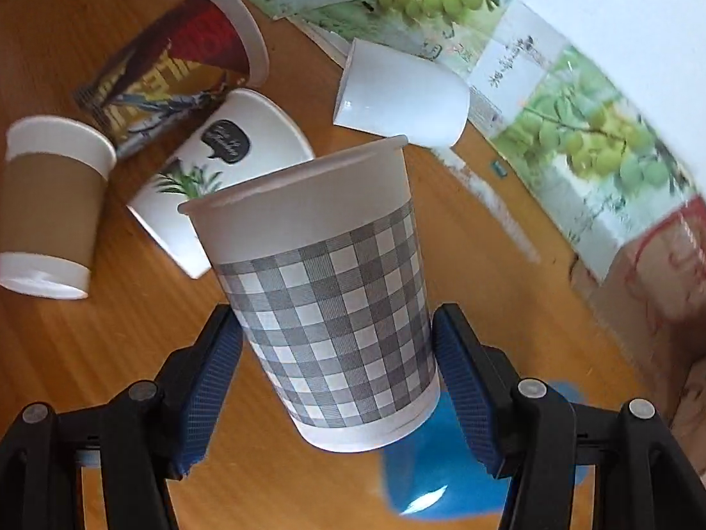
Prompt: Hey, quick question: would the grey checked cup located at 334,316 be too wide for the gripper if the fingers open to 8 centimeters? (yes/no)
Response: no

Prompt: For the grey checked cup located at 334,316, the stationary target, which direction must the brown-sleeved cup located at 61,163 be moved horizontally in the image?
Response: right

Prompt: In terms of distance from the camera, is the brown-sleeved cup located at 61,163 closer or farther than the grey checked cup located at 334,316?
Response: farther

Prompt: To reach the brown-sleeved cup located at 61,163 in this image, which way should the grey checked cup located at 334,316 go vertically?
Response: up

